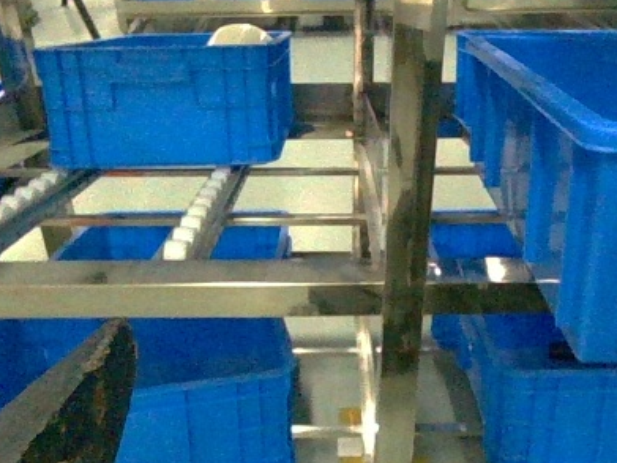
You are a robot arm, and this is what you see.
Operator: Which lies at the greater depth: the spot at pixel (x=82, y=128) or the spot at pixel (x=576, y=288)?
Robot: spot at pixel (x=82, y=128)
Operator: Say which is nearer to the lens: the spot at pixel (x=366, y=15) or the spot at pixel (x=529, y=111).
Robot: spot at pixel (x=529, y=111)
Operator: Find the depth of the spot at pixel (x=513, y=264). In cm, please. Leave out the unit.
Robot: 58.3
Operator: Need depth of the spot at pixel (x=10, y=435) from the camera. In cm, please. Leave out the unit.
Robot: 7.6
